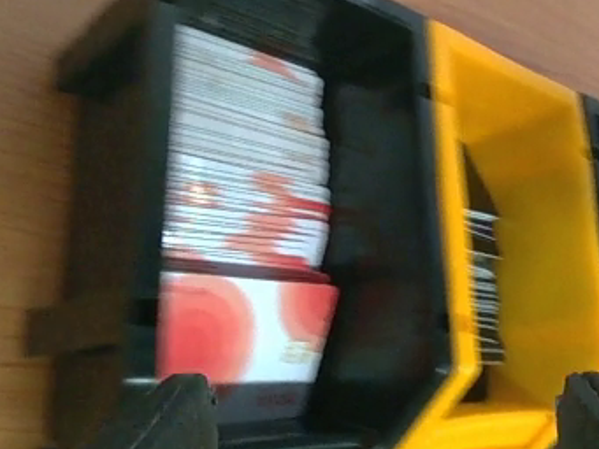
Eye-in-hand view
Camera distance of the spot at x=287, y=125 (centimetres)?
28.0
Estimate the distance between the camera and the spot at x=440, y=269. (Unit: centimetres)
24.5
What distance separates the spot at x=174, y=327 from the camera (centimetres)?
23.2
